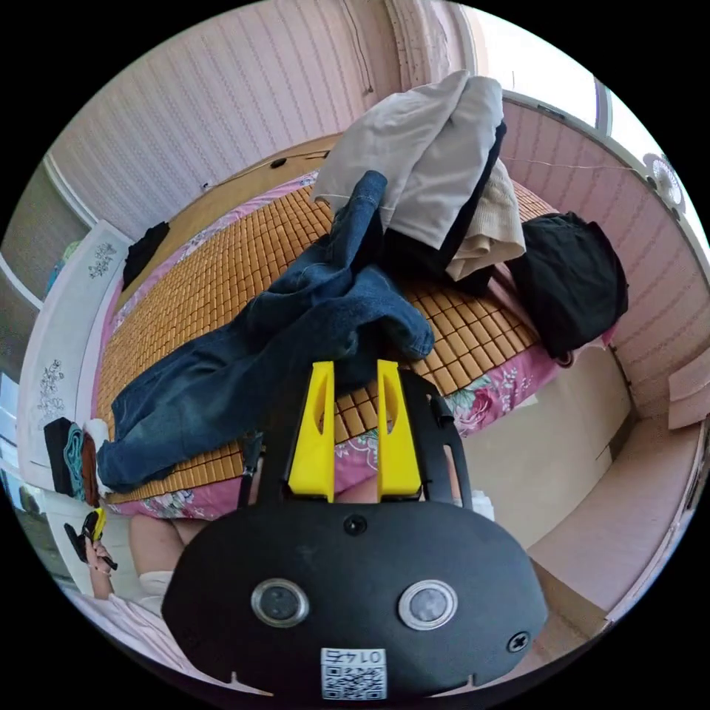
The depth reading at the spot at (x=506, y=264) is 0.307 m.
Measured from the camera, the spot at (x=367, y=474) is 0.292 m away.
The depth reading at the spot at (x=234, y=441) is 0.334 m.
